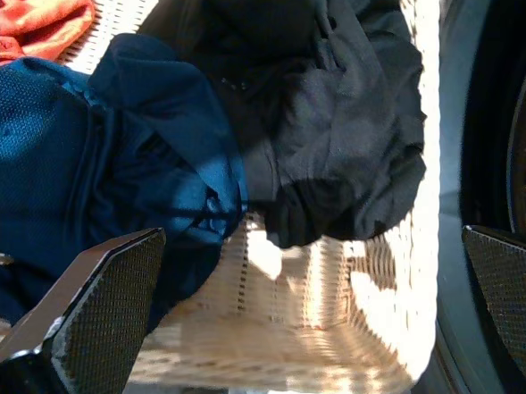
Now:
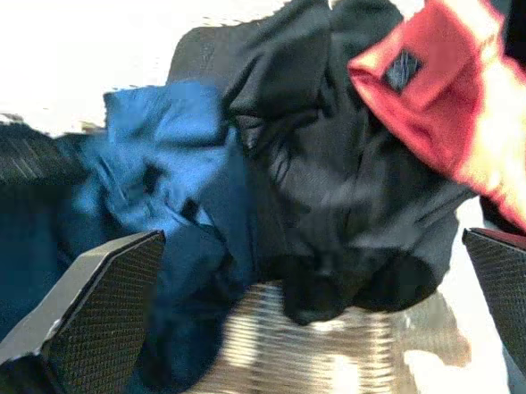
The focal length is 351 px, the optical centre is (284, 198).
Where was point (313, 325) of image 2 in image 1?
[289, 250]
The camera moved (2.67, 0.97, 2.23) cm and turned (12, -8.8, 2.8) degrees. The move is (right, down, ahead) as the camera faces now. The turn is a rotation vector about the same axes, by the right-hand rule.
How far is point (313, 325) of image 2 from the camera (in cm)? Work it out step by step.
In image 1: (289, 250)
Lens distortion: small
With the camera's turn undone = (289, 250) rotated by (-12, 8.8, -2.8) degrees = (350, 329)
Disparity in x = 350 - 313 = 37 px
Pixels from centre = 350 - 284 = 66 px
Depth = (focal length * move right - pixels from centre * move ahead) / disparity = (351 * 2.67 - 66 * 2.23) / 37 = (937.17 - 147.18) / 37 = 789.99 / 37 = 21.4 cm
